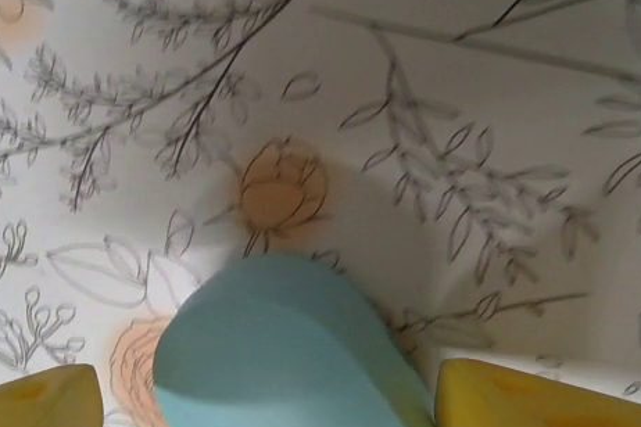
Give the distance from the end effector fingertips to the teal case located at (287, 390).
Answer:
0.6 cm
